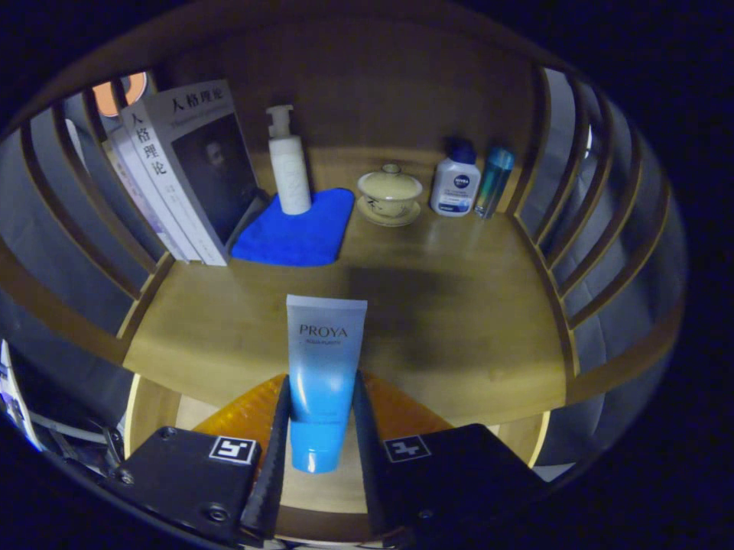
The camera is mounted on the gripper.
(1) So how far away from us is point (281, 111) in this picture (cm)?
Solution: 21.2 centimetres
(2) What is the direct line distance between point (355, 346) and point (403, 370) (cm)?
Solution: 9.8 centimetres
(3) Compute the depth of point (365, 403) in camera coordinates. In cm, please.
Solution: 10.0 centimetres
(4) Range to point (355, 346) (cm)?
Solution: 12.0 centimetres
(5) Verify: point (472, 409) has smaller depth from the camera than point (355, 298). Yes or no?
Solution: yes
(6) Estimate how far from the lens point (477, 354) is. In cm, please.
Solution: 20.4 centimetres
